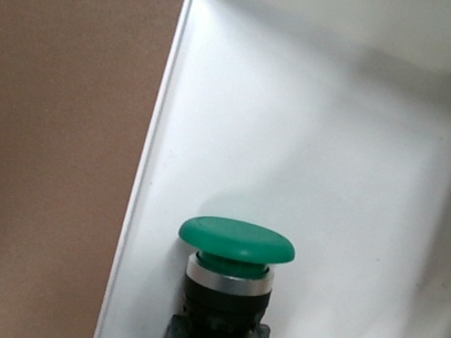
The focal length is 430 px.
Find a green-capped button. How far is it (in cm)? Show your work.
Location: (236, 248)
Endpoints: (178, 234), (287, 261)
Apparent size = sqrt((287 - 178)**2 + (261 - 234)**2) = 112 px
Actual size ~ 3.5 cm
Distance from the camera = focal length * actual size / apparent size = 430 * 3.5 / 112 = 13.4 cm
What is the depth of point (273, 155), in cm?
15.9
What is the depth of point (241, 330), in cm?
14.0
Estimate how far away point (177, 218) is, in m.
0.154
